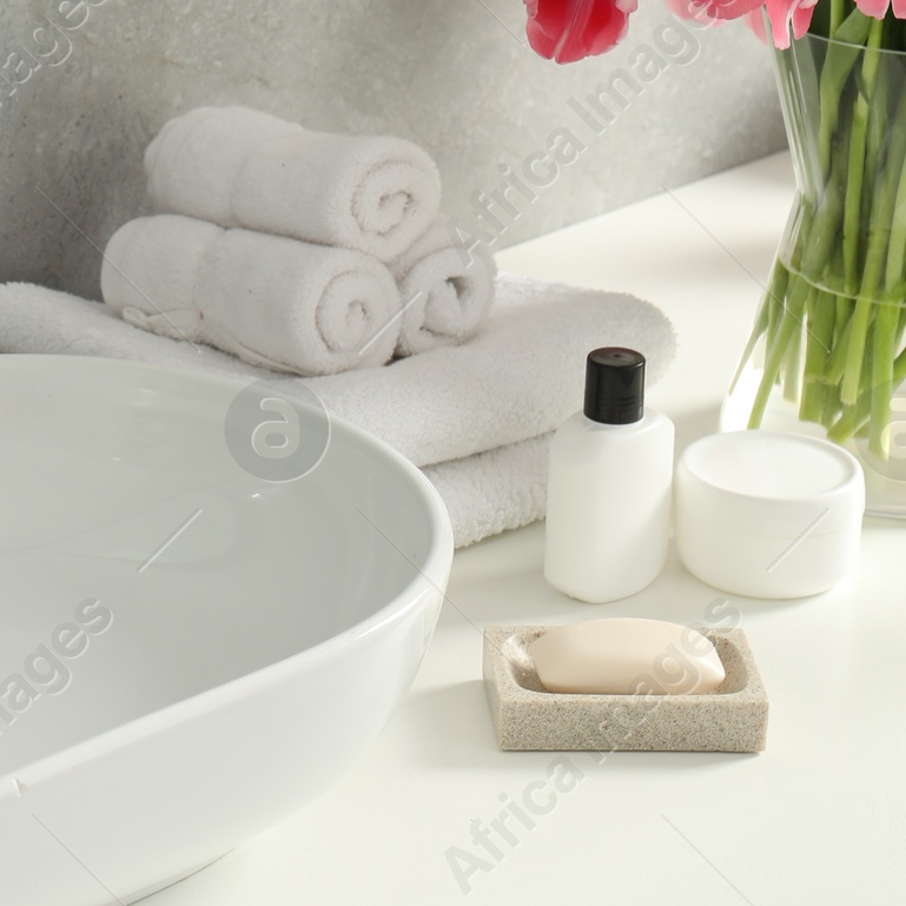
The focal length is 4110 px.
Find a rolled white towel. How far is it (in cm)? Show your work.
Location: (293, 179)
Edges: (146, 156), (437, 204)
Size in pixels = sqrt((437 - 146)^2 + (204 - 156)^2) = 295 px
True size: about 12.5 cm
Distance = focal length * true size / size in pixels = 4110 * 12.5 / 295 = 174.2 cm
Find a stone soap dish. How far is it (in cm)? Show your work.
Location: (621, 713)
Edges: (489, 702), (766, 716)
Size in pixels = sqrt((766 - 489)^2 + (716 - 702)^2) = 277 px
True size: about 10.6 cm
Distance = focal length * true size / size in pixels = 4110 * 10.6 / 277 = 157.3 cm
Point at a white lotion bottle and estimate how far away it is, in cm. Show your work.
Location: (610, 487)
Edges: (599, 606), (621, 351)
Size in pixels = sqrt((621 - 599)^2 + (606 - 351)^2) = 256 px
True size: about 10.4 cm
Distance = focal length * true size / size in pixels = 4110 * 10.4 / 256 = 167.0 cm
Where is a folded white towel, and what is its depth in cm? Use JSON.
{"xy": [401, 394], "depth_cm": 171.1}
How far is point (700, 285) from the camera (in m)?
2.016
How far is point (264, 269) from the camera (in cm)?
171.9
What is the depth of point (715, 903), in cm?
146.9
